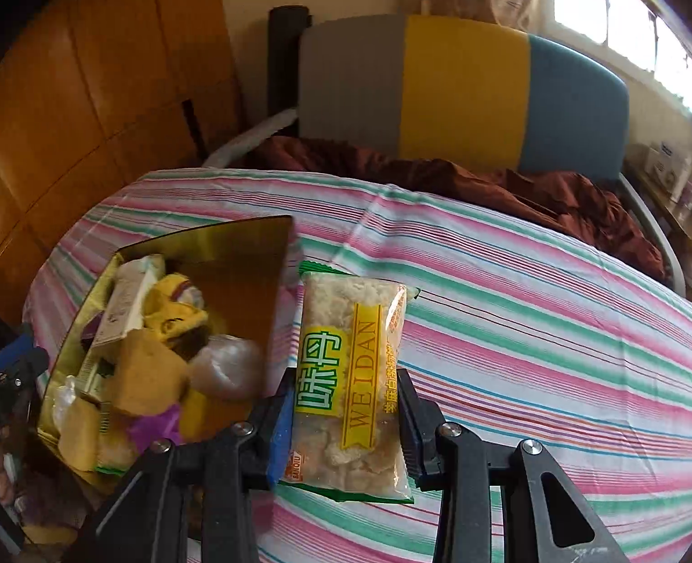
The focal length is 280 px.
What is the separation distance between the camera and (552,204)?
1.282 feet

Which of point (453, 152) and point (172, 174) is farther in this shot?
point (453, 152)

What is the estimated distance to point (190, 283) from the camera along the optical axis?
0.24m

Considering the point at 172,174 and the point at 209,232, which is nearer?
the point at 209,232

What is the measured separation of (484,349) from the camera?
21.5 cm

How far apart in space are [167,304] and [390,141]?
0.83 metres

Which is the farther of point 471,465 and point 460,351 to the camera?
point 460,351

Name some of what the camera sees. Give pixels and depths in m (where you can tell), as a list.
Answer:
- clear snack packet (346, 348)
- tin (256, 257): 0.309 m
- bed sheet (528, 325): 0.226 m
- dark red blanket (505, 184)

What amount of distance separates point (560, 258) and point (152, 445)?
0.41 metres

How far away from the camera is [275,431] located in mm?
76

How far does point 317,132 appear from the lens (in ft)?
2.95

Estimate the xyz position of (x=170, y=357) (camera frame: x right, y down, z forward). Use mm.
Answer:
(-147, 61, 194)

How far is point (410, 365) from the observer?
21.0 cm

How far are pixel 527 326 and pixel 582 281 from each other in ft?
0.44

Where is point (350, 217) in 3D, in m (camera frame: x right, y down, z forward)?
(0.006, -0.080, 0.344)

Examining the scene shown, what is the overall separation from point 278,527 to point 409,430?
14.2 cm

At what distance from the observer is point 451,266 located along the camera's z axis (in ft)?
0.92

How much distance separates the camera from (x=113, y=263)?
11.08 inches
